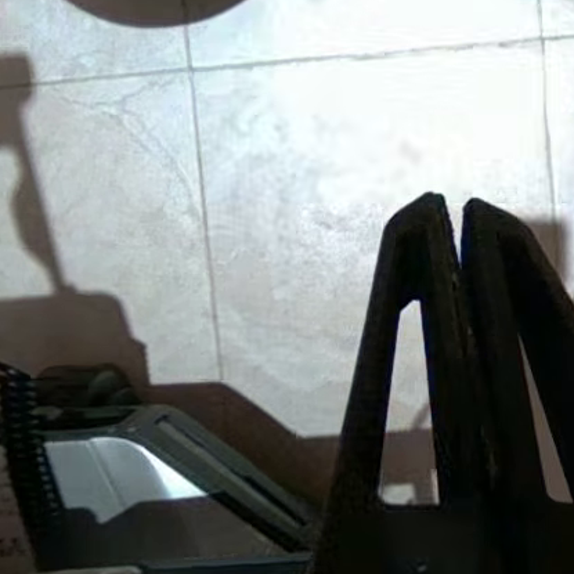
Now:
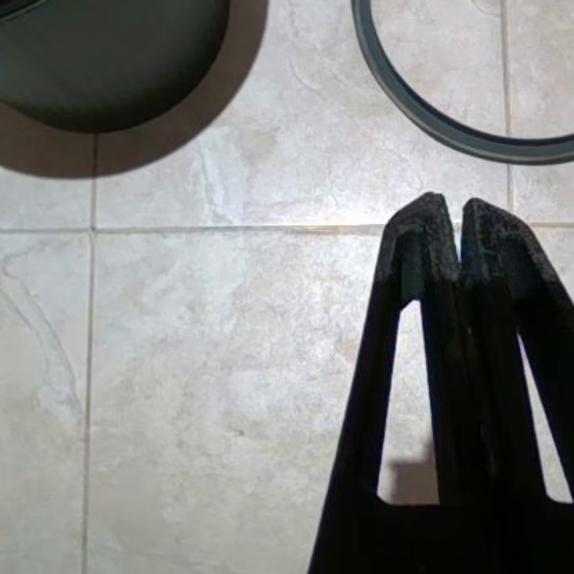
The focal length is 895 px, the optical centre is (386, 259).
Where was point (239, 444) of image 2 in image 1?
[328, 236]
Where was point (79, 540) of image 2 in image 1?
[211, 317]
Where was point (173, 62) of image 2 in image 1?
out of view
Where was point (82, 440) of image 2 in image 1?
[203, 241]
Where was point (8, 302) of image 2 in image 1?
[130, 134]
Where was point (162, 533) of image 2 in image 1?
[274, 308]
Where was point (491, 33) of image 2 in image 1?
out of view
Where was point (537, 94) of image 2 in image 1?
out of view
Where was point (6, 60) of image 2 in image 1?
out of view
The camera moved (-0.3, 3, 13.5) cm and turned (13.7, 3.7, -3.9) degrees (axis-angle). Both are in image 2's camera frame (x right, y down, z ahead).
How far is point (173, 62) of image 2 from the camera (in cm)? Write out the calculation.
In image 1: out of view, so can't triangulate
Estimated depth ≈ 59.0 cm
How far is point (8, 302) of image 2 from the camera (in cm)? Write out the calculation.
In image 1: (130, 134)
Lens distortion: small
Corrected for the turn = (130, 134) rotated by (-13.7, -3.7, 3.9) degrees = (70, 329)
Shift in x = 70 - 8 = 62 px
Pixels from centre = 70 - 386 = -316 px
Depth = (focal length × move right - pixels from centre × move ahead) / shift = (895 × (-0.3) - (-316) × 13.5) / 62 = (-268.5 - (-4266)) / 62 = 3997.5 / 62 = 64.5 cm
